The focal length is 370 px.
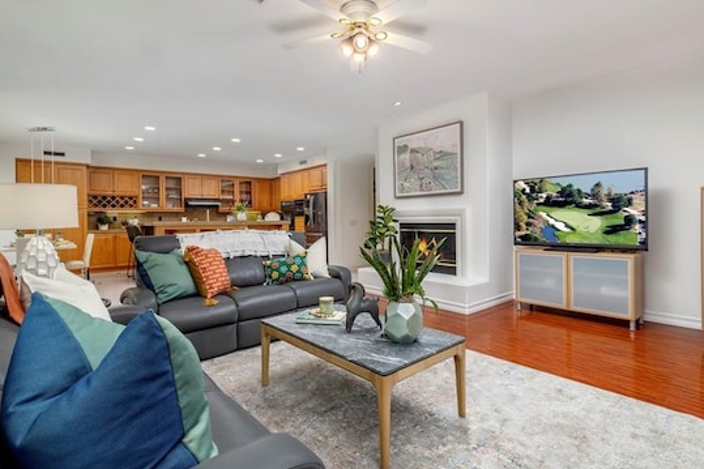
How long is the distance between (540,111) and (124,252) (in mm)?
7863

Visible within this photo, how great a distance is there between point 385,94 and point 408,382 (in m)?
3.26

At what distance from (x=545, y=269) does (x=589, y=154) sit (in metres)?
1.37

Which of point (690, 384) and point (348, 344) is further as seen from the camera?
point (690, 384)

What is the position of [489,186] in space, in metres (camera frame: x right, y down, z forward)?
(1.65, -0.58, 4.47)

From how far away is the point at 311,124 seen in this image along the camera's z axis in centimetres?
571

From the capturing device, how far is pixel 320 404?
7.19 feet

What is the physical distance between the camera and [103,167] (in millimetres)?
7676

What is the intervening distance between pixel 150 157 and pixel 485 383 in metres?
8.11

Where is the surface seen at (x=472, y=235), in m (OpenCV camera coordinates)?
(1.49, 0.02, 4.60)

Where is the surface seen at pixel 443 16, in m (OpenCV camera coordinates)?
(0.66, -1.56, 2.68)

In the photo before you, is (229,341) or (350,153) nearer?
(229,341)

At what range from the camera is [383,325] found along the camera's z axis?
2.12 meters

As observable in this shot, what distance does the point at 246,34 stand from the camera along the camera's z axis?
2932mm

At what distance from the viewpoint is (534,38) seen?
3.04 m

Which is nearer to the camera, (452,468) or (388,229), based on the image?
(452,468)

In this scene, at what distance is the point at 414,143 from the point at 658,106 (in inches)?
104

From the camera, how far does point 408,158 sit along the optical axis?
17.3 feet

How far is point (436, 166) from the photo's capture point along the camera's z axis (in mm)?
4904

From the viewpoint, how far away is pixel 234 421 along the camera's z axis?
124 centimetres

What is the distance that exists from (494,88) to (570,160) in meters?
1.20

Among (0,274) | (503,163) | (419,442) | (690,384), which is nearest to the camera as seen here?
(0,274)

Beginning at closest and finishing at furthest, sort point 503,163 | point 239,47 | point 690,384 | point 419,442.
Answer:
point 419,442
point 690,384
point 239,47
point 503,163
